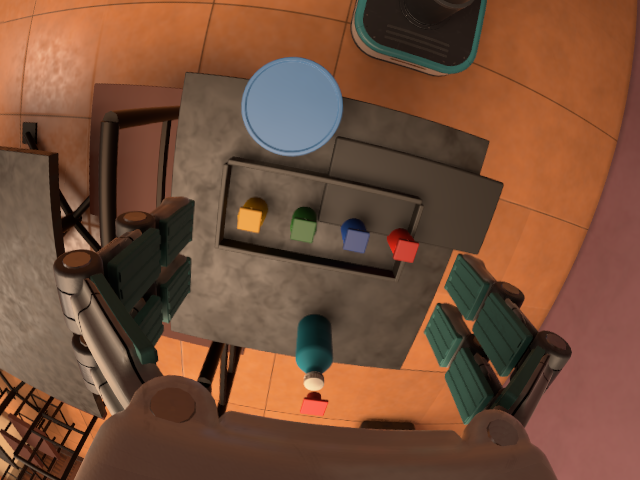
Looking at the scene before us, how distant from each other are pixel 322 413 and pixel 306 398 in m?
0.04

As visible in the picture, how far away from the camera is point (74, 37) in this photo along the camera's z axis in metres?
1.04

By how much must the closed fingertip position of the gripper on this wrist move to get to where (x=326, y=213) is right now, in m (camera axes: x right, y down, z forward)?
(0.010, -0.057, 0.367)

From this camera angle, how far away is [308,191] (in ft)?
1.67

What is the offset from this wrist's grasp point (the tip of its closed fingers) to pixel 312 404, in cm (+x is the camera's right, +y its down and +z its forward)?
(-1.1, 21.9, 28.0)

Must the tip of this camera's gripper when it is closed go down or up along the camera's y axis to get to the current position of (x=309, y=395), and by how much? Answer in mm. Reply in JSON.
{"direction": "down", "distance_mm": 213}

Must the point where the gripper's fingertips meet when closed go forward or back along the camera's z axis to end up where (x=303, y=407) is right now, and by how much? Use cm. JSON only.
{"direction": "forward", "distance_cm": 28.2}

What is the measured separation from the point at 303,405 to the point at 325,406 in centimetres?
3.2

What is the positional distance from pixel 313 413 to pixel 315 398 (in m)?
0.03

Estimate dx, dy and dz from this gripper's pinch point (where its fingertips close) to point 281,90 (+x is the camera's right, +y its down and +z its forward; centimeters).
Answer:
(-5.1, -21.0, 24.7)

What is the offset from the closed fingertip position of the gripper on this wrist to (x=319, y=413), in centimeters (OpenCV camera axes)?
(-0.1, 24.0, 28.9)

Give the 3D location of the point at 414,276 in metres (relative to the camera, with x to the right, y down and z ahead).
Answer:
(0.170, 0.066, 0.573)

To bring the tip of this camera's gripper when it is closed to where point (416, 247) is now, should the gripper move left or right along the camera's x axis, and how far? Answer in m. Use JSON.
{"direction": "right", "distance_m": 0.147}

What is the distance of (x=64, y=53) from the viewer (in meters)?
1.07

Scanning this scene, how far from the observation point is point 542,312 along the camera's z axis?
1.67 m

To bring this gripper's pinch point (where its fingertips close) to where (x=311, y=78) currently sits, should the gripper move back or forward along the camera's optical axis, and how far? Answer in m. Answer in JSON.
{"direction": "forward", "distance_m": 0.242}

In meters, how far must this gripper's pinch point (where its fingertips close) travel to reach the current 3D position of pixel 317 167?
0.37

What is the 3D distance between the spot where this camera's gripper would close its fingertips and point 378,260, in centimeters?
42.4

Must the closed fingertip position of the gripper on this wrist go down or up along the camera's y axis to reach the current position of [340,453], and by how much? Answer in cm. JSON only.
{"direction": "down", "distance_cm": 1.8}

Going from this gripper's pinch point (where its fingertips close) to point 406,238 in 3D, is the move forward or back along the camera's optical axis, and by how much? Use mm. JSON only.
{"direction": "forward", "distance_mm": 342}
